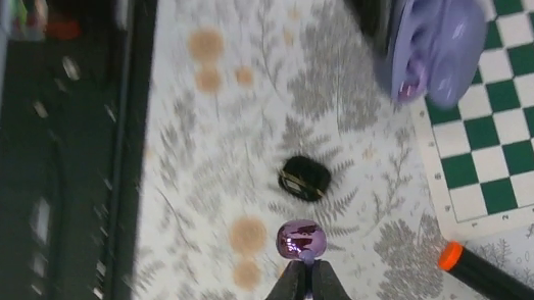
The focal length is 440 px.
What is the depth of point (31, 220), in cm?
45.2
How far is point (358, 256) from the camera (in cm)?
48.0
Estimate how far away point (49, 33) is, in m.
0.469
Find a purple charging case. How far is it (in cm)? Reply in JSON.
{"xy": [427, 66], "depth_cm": 23.9}
